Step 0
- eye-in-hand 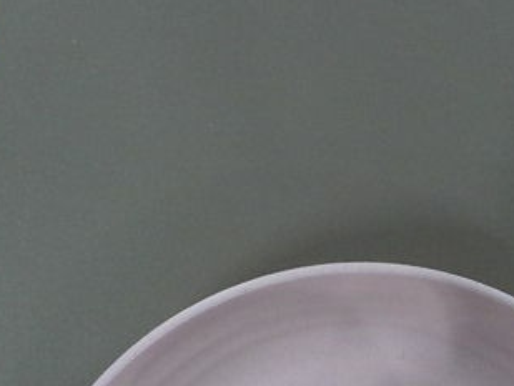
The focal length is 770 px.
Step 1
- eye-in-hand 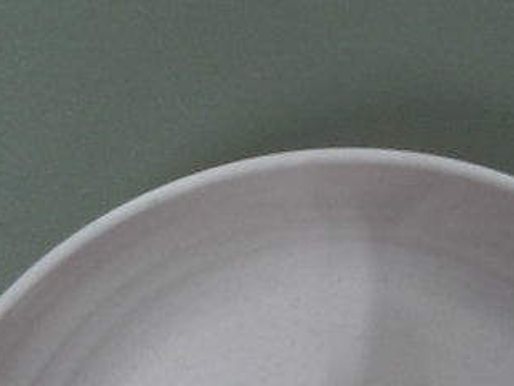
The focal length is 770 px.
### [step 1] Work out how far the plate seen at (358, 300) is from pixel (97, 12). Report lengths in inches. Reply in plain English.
3.7 inches or so.

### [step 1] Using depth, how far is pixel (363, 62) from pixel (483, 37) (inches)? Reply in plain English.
~1.2 inches

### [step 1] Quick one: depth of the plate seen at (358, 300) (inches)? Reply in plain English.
Looks like 7.2 inches.

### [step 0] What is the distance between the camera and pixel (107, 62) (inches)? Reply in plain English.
I'd say 9.9 inches.

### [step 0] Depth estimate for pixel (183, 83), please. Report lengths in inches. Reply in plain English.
Around 9.8 inches.

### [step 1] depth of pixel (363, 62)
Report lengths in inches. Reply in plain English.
Roughly 7.4 inches from the viewpoint.

